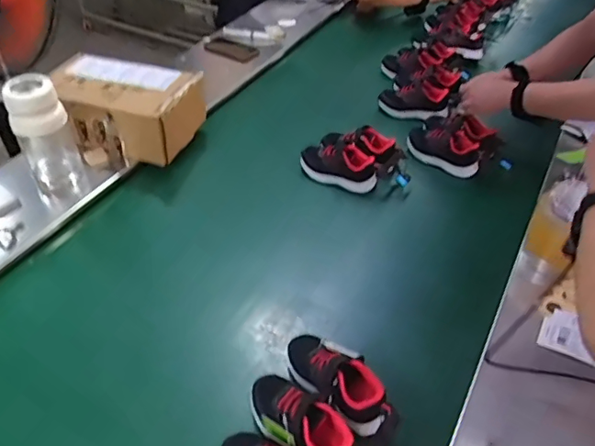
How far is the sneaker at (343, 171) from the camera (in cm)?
107.6
